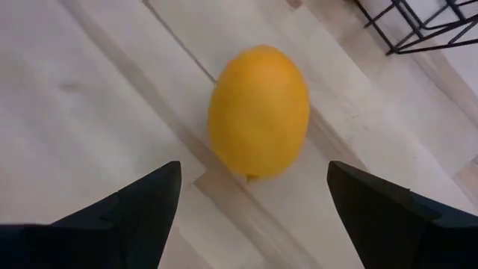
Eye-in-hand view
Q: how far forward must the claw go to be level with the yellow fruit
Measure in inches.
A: Around 0.8 in forward.
